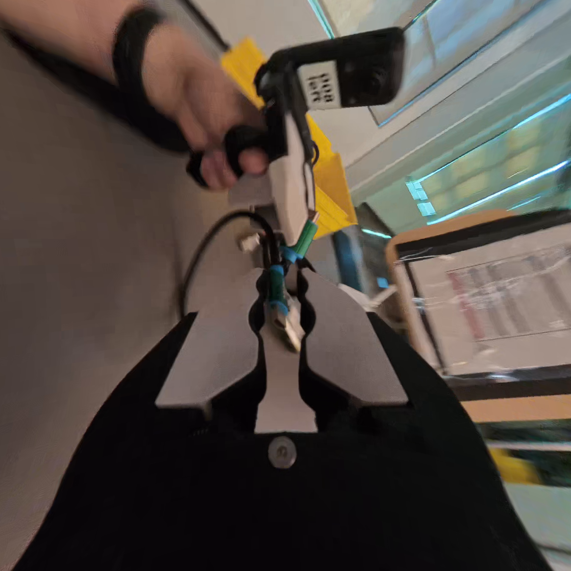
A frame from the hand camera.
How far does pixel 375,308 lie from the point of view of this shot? 64.7 cm
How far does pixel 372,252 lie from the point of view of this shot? 364.0 cm
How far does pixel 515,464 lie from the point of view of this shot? 378.0 cm
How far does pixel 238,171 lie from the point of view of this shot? 18.0 cm
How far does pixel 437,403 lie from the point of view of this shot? 6.4 cm
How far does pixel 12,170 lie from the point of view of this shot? 18.7 cm
